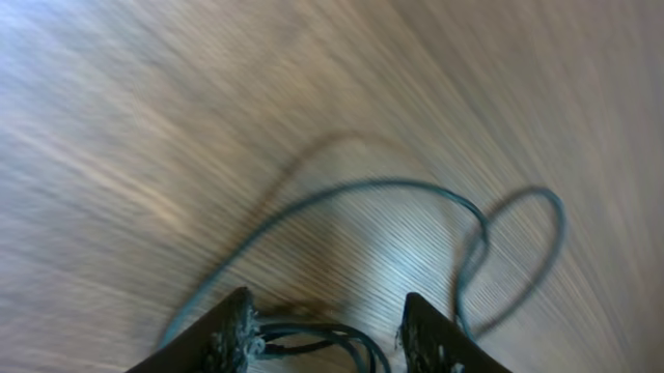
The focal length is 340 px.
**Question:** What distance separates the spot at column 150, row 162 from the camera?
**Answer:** 121 mm

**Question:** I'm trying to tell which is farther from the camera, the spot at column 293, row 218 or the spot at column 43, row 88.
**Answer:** the spot at column 293, row 218

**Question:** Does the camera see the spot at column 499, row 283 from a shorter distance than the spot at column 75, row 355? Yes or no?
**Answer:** no

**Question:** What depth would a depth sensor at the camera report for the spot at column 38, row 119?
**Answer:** 103 mm

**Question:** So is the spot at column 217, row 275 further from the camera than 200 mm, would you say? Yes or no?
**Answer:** no

